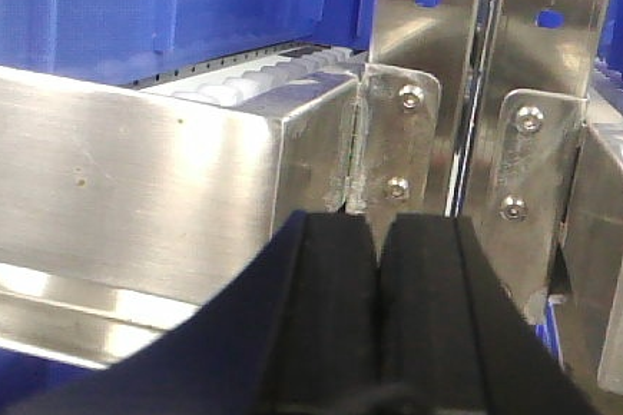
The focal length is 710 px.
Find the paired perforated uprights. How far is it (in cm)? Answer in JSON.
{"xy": [510, 13], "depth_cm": 31.9}
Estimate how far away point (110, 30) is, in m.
0.339
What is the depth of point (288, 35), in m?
0.612
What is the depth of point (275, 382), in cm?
6.8
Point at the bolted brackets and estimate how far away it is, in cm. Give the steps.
Location: (395, 143)
Endpoints: (355, 153), (429, 163)
Apparent size = sqrt((429 - 355)^2 + (163 - 153)^2) = 75 px
Actual size: about 3.8 cm
Depth = focal length * actual size / apparent size = 710 * 3.8 / 75 = 36.0 cm
